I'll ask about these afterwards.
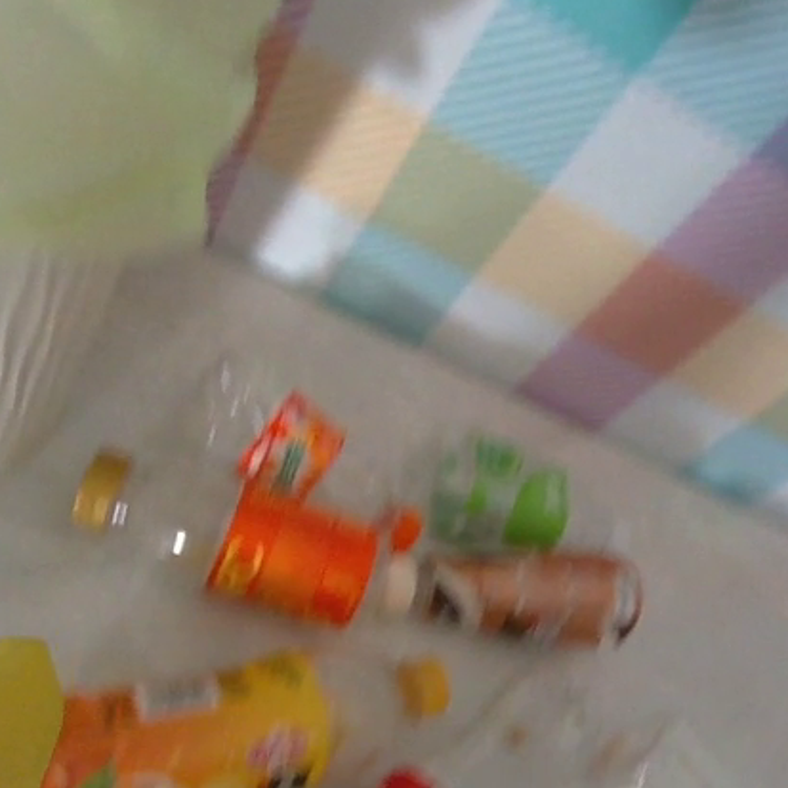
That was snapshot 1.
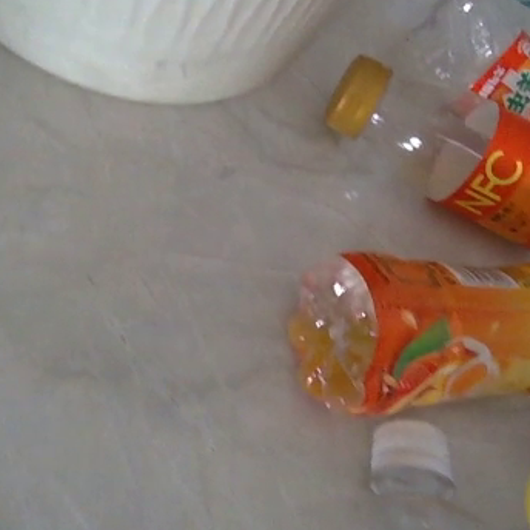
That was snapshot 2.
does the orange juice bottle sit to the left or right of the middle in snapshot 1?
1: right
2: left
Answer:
2
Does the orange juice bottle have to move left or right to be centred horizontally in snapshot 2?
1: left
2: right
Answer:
1
